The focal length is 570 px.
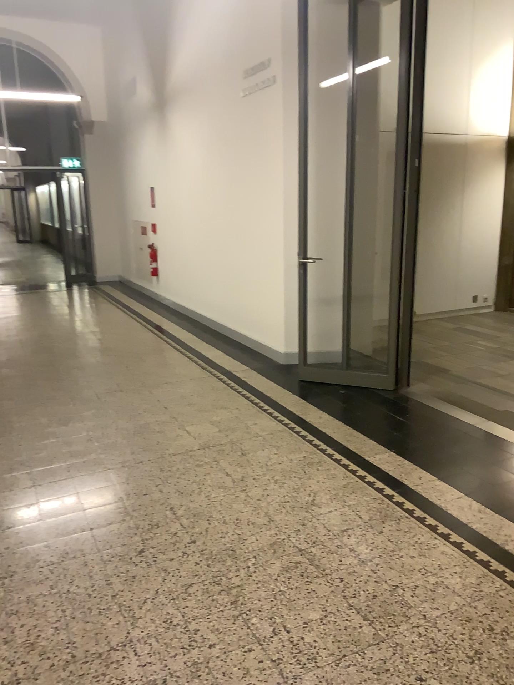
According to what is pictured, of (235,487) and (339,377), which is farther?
(339,377)

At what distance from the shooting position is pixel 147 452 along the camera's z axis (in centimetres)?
355

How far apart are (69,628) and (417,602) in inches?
51.6

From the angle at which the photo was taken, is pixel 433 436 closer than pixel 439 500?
No

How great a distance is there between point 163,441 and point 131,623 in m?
1.64

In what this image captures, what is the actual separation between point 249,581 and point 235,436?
4.83 feet

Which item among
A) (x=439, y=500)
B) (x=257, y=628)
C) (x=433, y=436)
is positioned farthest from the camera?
(x=433, y=436)

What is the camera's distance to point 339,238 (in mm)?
4539

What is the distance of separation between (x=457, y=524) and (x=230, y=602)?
116 cm

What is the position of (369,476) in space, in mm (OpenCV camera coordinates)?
(637, 793, 3201)

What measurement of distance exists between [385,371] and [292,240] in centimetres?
134

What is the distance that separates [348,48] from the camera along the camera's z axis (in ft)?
13.6

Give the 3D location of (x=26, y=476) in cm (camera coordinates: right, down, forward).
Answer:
(-131, 81, 326)

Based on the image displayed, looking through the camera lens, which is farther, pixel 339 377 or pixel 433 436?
pixel 339 377

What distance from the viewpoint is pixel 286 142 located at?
4.58 m

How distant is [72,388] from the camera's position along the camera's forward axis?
4719mm

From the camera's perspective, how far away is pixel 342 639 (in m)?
2.02

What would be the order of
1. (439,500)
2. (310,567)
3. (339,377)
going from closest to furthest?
(310,567) < (439,500) < (339,377)

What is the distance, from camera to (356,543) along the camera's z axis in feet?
8.47

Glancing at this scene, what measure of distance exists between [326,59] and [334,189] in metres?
0.95

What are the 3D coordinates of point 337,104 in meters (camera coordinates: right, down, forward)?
(0.61, -1.72, 4.25)

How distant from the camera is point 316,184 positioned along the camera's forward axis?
447cm

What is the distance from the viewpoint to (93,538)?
265 centimetres
